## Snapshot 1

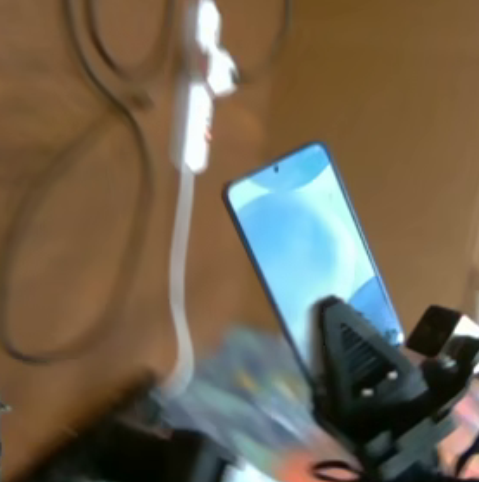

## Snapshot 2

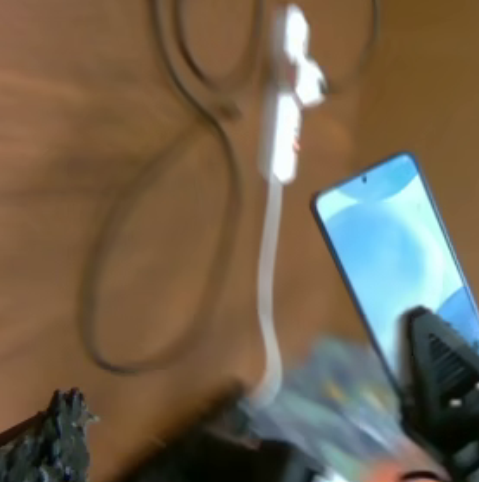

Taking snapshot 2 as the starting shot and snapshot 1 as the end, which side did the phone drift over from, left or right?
right

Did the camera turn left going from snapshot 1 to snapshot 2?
yes

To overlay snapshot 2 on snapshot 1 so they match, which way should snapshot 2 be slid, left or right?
left

